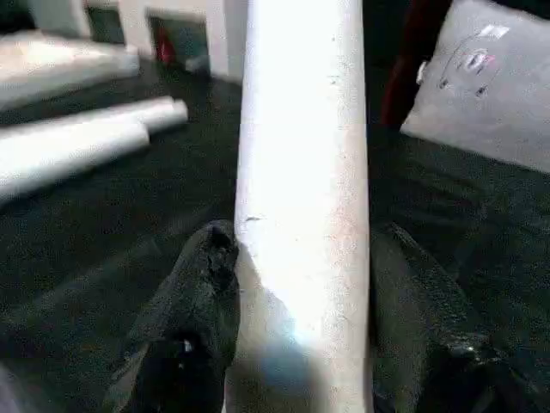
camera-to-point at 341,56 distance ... 10.6 cm.
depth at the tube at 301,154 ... 9.5 cm.
